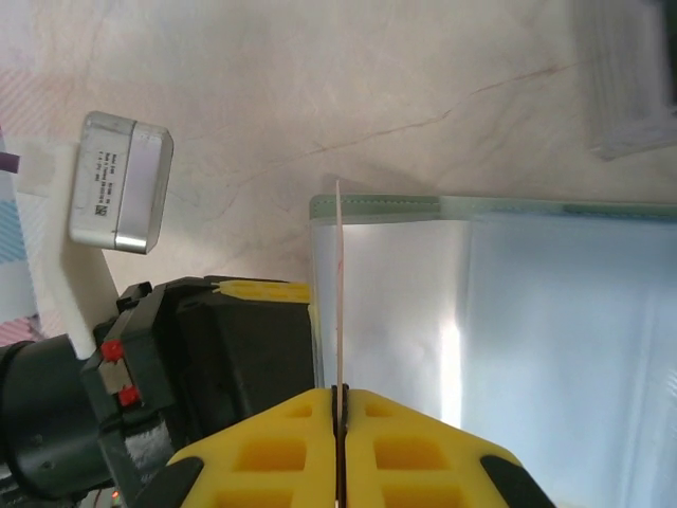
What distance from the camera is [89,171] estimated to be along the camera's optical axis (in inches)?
4.97

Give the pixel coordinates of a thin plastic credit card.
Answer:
(339, 275)

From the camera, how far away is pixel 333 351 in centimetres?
15.9

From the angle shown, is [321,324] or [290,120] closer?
[321,324]

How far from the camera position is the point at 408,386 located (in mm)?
183

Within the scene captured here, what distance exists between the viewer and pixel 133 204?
0.129 m

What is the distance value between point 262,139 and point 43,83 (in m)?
0.317

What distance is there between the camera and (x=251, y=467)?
71 millimetres

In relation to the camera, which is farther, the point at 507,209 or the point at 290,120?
the point at 290,120

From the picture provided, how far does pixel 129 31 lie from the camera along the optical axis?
27.6 cm

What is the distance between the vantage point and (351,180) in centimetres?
18.4

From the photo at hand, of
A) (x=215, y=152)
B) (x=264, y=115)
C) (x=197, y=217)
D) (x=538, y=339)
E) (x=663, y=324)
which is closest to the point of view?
(x=663, y=324)

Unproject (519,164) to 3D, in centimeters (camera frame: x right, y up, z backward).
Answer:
(6.2, 3.0, -13.8)

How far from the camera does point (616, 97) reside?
11.7 centimetres

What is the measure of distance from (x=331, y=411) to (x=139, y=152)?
10.0 cm

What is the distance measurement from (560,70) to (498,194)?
0.041 metres

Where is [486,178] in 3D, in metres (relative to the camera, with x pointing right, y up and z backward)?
(0.054, 0.027, -0.146)

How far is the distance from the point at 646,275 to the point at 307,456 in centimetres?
11.5
